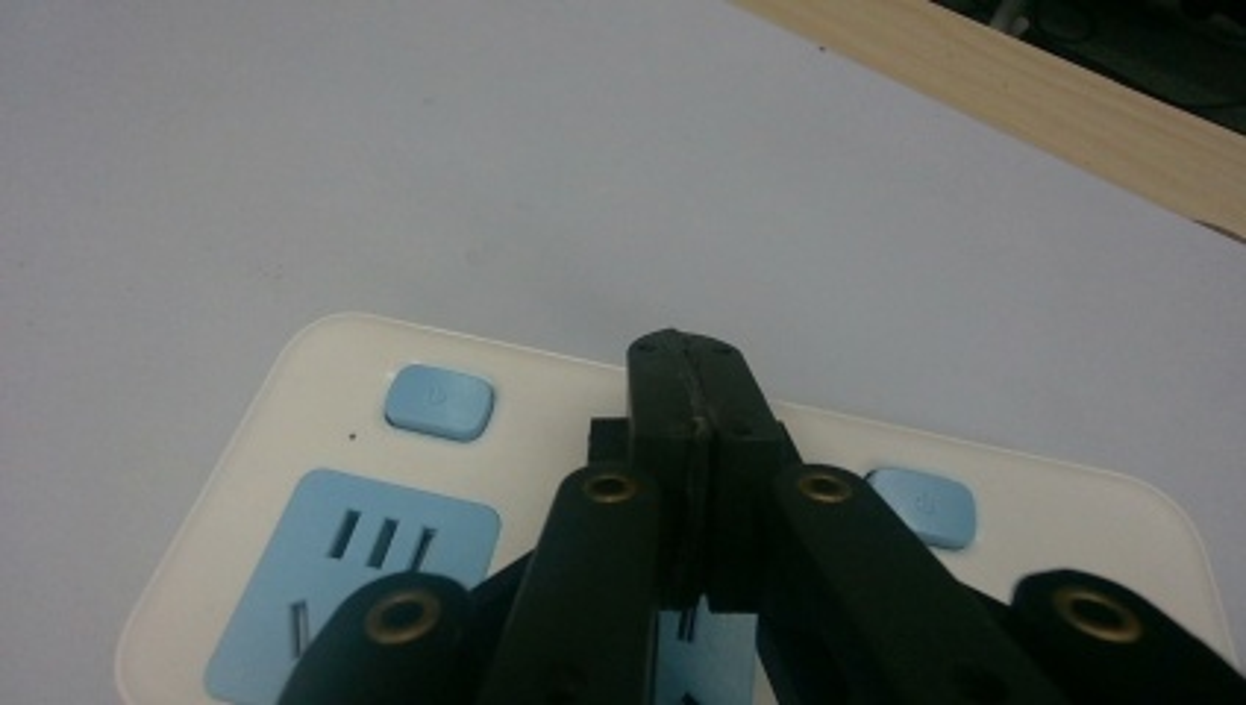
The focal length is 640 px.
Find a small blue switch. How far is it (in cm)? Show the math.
Position in the image: (439, 400)
Opposite edges: (391, 390), (488, 414)
Span in the image = sqrt((488 - 391)**2 + (414 - 390)**2) = 100 px
Physical span ~ 1.8 cm
Distance from the camera = focal length * physical span / span in the image = 640 * 1.8 / 100 = 11.5 cm
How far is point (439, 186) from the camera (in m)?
0.181
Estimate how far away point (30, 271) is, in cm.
15.8
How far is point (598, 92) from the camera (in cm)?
20.8
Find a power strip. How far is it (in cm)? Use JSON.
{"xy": [345, 500], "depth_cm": 10.3}
